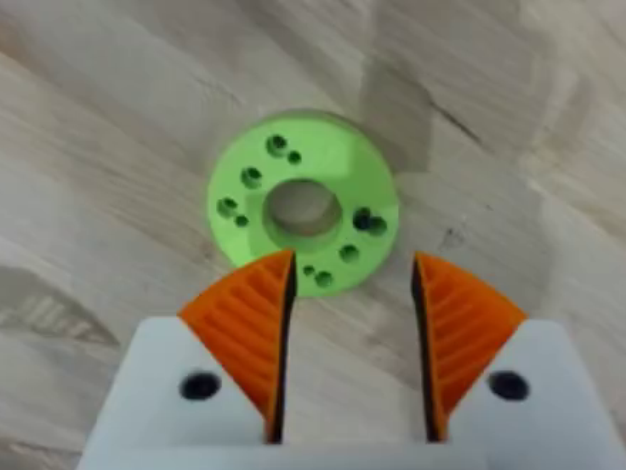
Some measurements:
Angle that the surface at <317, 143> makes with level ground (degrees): 4 deg
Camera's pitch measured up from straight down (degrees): 27 deg
